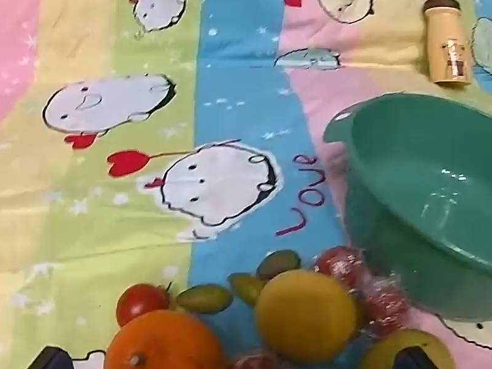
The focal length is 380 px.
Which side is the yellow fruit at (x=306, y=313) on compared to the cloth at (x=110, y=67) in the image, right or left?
Right
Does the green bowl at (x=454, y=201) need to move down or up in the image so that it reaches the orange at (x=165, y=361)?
Down
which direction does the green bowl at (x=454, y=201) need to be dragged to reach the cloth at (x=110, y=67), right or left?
Left
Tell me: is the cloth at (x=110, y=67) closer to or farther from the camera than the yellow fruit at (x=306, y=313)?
Farther
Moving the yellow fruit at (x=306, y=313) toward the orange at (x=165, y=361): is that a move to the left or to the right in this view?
Left
